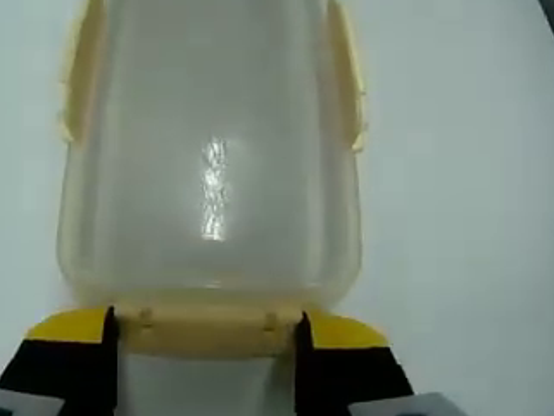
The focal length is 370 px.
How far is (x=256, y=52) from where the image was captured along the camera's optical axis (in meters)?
0.137

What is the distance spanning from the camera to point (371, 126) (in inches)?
6.06

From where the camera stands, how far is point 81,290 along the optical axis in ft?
0.389

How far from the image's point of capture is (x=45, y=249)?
11.9cm

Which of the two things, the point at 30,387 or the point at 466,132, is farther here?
the point at 466,132

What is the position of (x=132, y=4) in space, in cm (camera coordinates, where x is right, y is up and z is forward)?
(-6.1, 8.7, 13.0)

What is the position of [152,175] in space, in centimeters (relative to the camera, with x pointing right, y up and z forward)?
(-4.3, 1.1, 12.2)

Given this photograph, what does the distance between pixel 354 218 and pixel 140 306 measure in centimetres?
8.6

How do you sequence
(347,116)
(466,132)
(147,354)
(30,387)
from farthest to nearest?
(466,132) → (347,116) → (147,354) → (30,387)

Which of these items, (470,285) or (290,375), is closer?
(290,375)

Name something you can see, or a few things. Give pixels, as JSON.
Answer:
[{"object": "clear container", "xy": [211, 138]}]

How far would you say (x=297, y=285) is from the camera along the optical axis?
0.133 meters

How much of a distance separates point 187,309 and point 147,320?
0.042 feet

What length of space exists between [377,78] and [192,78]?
86mm

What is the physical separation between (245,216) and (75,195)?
0.211 ft

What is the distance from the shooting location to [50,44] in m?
0.130

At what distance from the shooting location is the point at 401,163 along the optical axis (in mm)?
154

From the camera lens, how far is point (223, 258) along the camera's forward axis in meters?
0.123
